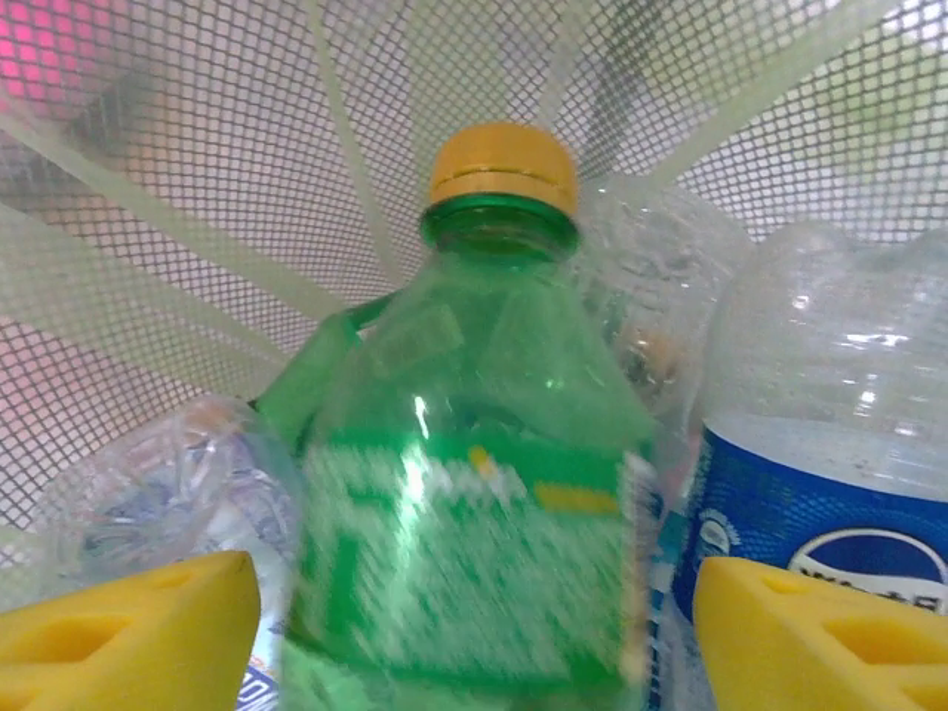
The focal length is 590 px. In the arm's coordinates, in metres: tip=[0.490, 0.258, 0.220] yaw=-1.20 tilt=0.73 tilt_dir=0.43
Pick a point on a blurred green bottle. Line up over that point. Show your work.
Blurred green bottle: at (474, 489)
Going straight down, the gripper lands at: (477, 585)
Offset right in the image: about 0.000 m
Offset up in the image: about 0.013 m
Image right, in the arm's axes = (cos(yaw), sin(yaw)) = (cos(-1.20), sin(-1.20)) = (0.362, -0.932)
Image up, in the arm's axes = (-sin(yaw), cos(yaw)) = (0.932, 0.362)
Move = offset right * image right + offset up * image up = 0.000 * (0.362, -0.932) + 0.013 * (0.932, 0.362) = (0.012, 0.005) m
New position = tip + move = (0.490, 0.258) + (0.012, 0.005) = (0.502, 0.263) m
Distance to move = sqrt(0.012^2 + 0.005^2) = 0.013 m
Already lined up (within 0.02 m)? 0.013 < 0.02, so yes
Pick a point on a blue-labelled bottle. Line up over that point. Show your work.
Blue-labelled bottle: at (830, 519)
Going straight down, the gripper lands at: (477, 585)
Offset right in the image: about 0.064 m
Offset up in the image: about 0.010 m
Image right, in the arm's axes = (cos(yaw), sin(yaw)) = (cos(-1.20), sin(-1.20)) = (0.362, -0.932)
Image up, in the arm's axes = (-sin(yaw), cos(yaw)) = (0.932, 0.362)
Move = offset right * image right + offset up * image up = 0.064 * (0.362, -0.932) + 0.010 * (0.932, 0.362) = (0.032, -0.056) m
New position = tip + move = (0.490, 0.258) + (0.032, -0.056) = (0.522, 0.202) m
Distance to move = sqrt(0.032^2 + (-0.056)^2) = 0.064 m
Already lined up (within 0.02 m)? 0.064 >= 0.02, so no
